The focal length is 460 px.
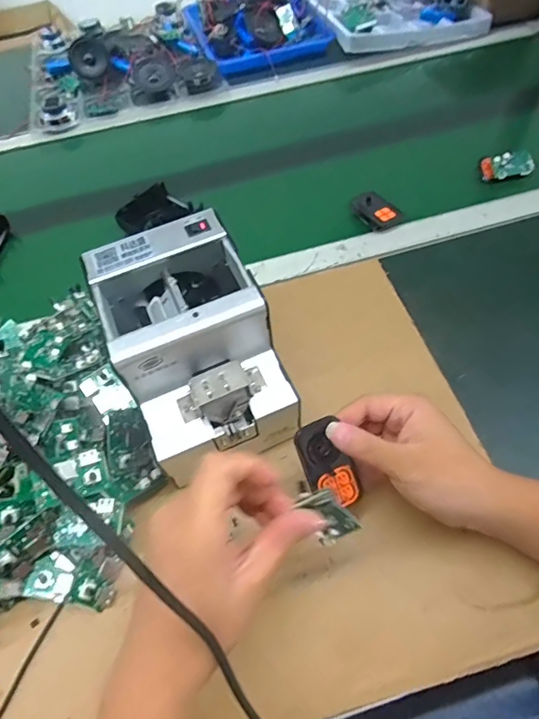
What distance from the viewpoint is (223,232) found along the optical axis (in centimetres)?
38.4

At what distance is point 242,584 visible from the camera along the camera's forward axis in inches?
10.41

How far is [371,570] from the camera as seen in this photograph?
37.2cm

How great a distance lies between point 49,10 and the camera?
5.902 ft

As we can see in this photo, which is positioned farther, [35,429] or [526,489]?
[35,429]

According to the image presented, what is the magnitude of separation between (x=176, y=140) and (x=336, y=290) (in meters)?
0.576

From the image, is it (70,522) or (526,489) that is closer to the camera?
(526,489)

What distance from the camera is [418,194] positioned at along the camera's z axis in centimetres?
70.9

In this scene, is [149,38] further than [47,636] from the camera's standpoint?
Yes

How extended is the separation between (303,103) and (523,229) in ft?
1.717

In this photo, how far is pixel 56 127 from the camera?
77.1 cm

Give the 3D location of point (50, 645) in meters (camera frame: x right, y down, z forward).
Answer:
(-0.169, 0.220, 0.366)

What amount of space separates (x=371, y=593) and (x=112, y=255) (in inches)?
13.41

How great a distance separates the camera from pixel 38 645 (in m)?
0.368

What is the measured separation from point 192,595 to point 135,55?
3.020 feet

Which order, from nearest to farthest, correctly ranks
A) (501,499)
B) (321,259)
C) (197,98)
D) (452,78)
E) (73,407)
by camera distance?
1. (501,499)
2. (73,407)
3. (321,259)
4. (197,98)
5. (452,78)

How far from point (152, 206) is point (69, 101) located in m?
0.356

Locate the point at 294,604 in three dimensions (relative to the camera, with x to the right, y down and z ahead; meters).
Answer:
(0.019, 0.188, 0.366)

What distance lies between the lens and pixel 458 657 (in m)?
0.347

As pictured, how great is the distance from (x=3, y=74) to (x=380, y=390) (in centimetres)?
131.6

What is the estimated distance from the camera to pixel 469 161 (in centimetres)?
62.5

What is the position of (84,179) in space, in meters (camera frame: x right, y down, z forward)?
(-0.369, -0.359, 0.885)

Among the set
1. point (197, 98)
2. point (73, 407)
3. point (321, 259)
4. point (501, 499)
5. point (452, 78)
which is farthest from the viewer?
point (452, 78)
